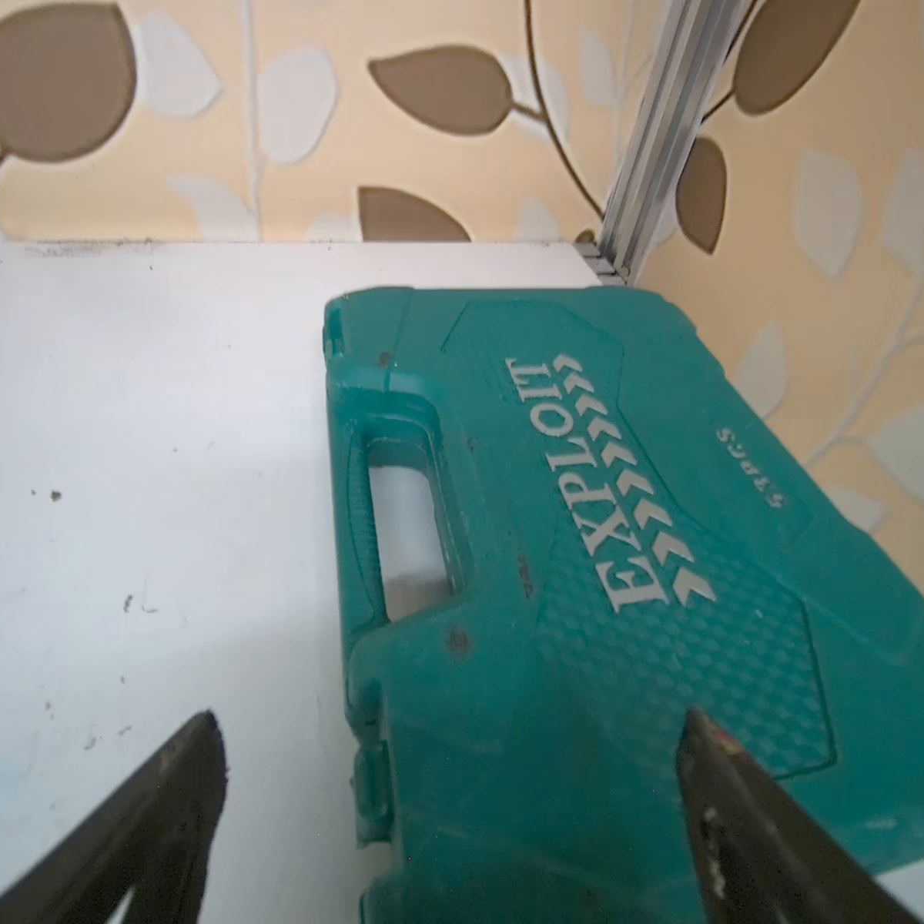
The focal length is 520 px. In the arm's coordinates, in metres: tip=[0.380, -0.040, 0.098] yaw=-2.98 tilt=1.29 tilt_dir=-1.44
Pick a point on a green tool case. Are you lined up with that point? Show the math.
Green tool case: at (617, 559)
Where the gripper would land if it went straight down: (431, 805)
Error right in the image ≈ 0.060 m
Error up in the image ≈ 0.069 m
Image right, in the arm's axes = (cos(yaw), sin(yaw)) = (cos(-2.98), sin(-2.98)) = (-0.987, -0.161)
Image up, in the arm's axes = (-sin(yaw), cos(yaw)) = (0.161, -0.987)
Move = error right × image right + error up × image up = 0.060 × (-0.987, -0.161) + 0.069 × (0.161, -0.987) = (-0.048, -0.078) m
Goal = tip + move = (0.380, -0.040) + (-0.048, -0.078) = (0.332, -0.118) m
Distance to move = √((-0.048)² + (-0.078)²) = 0.092 m
Lined up (within 0.02 m)? 0.092 ≥ 0.02, so no
